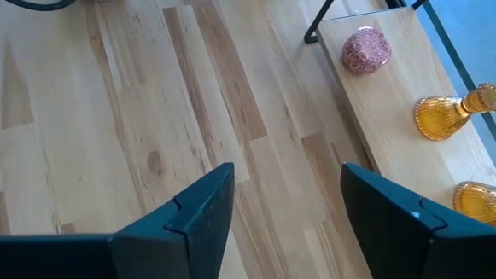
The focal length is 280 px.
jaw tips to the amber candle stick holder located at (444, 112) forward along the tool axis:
27.4cm.
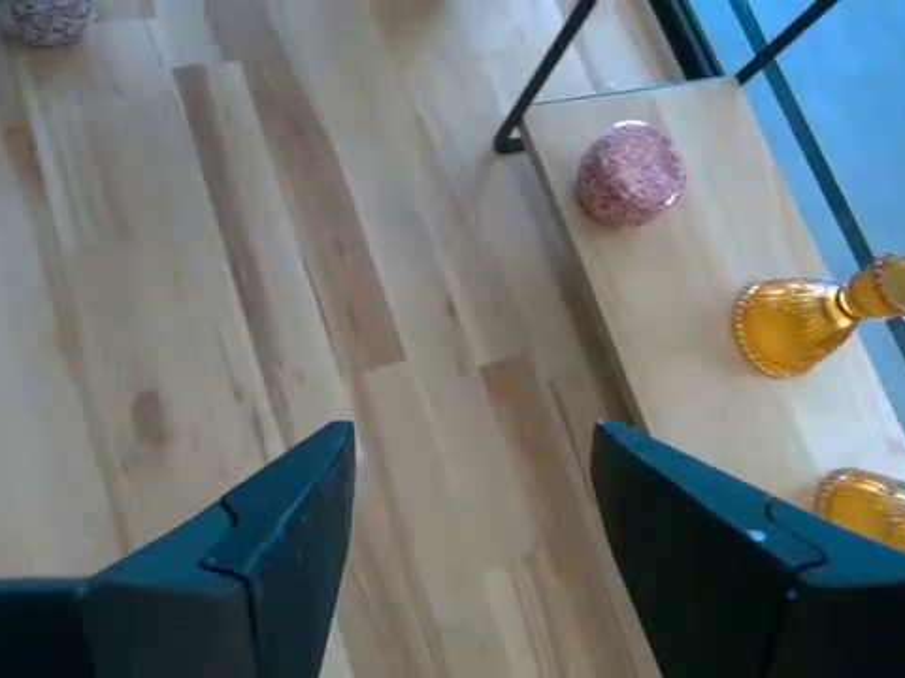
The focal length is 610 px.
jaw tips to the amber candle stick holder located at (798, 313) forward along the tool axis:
27.2cm.
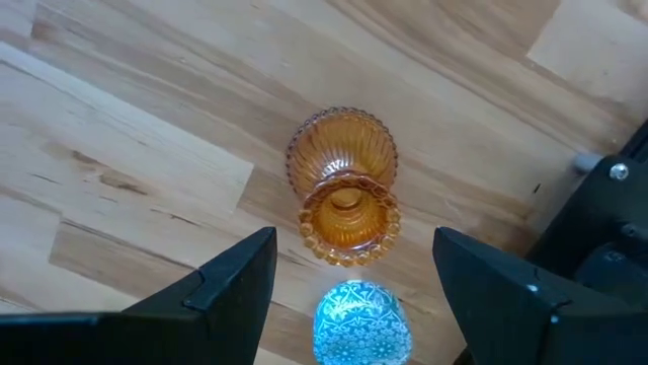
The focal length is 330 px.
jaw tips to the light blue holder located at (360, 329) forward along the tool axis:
6.0cm.
